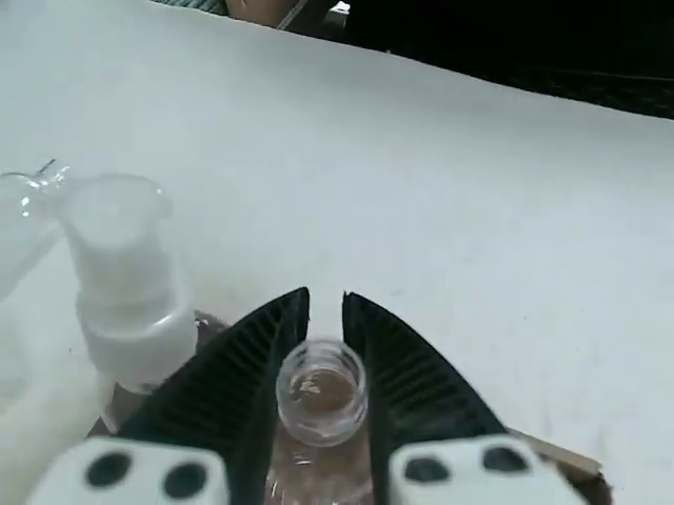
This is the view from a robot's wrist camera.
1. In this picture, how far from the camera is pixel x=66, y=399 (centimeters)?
21.8 centimeters.
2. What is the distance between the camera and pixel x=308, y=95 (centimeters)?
35.6 centimeters.
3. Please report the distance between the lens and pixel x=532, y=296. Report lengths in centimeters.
24.7 centimeters.
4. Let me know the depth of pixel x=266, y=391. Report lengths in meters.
0.102 meters.
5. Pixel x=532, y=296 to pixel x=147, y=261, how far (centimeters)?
20.8 centimeters.
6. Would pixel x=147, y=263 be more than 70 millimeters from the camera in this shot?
Yes.
